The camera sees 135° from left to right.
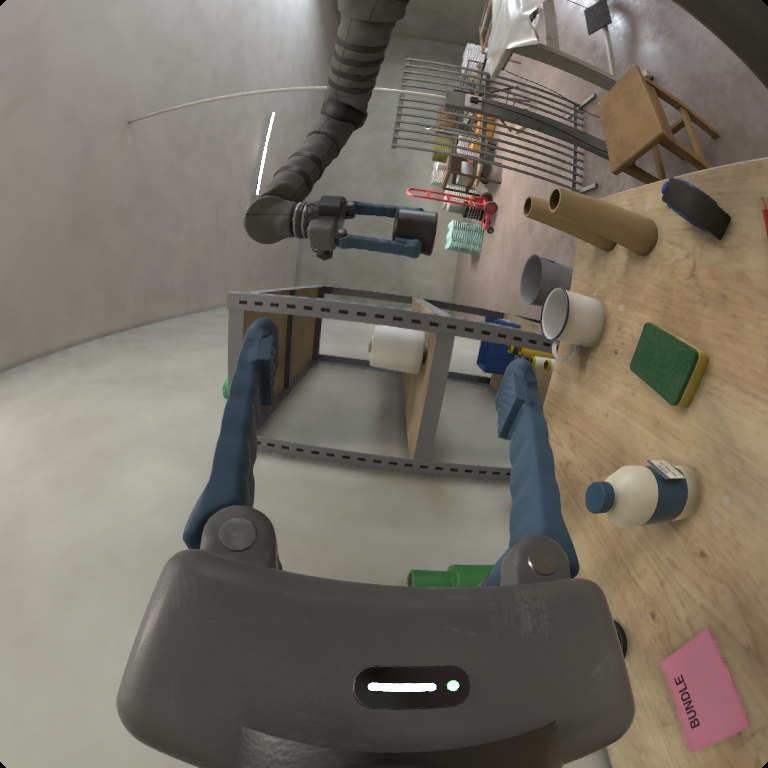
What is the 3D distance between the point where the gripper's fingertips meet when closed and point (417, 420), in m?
0.615

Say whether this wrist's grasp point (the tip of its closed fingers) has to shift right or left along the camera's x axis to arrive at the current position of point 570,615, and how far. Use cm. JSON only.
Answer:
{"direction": "right", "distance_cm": 3.3}

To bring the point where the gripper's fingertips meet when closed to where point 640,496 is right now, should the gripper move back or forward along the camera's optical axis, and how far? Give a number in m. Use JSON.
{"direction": "forward", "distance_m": 0.026}

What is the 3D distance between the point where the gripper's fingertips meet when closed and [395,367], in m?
0.588

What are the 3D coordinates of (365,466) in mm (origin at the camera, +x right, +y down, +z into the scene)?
(-45, 200, 771)

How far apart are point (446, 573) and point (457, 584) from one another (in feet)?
0.096

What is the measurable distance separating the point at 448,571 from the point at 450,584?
0.028 metres

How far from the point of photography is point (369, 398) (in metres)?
1.231

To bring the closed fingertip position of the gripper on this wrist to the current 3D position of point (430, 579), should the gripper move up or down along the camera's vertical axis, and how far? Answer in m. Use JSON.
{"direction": "down", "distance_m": 0.284}

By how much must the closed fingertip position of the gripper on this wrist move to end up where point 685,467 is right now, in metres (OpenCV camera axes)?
(0.307, 0.099, 0.049)

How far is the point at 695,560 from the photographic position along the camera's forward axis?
7.13 inches

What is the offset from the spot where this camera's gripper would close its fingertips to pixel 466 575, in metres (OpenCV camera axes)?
(0.111, 0.280, 0.214)

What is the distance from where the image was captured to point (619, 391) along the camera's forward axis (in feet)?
1.224

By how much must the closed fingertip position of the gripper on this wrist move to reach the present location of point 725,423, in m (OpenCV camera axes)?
(0.325, 0.050, 0.010)

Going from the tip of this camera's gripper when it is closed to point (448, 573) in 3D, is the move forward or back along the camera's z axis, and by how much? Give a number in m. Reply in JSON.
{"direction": "forward", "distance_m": 0.230}

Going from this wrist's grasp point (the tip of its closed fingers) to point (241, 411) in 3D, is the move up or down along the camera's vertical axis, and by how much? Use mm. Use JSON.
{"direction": "down", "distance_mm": 22}

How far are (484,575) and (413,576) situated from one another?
102mm

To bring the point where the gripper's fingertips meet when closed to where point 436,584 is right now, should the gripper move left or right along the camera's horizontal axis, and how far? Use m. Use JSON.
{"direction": "right", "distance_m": 0.068}

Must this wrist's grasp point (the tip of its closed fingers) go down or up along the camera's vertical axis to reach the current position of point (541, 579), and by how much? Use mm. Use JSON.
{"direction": "down", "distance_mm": 61}

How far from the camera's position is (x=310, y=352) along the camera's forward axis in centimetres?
155.6
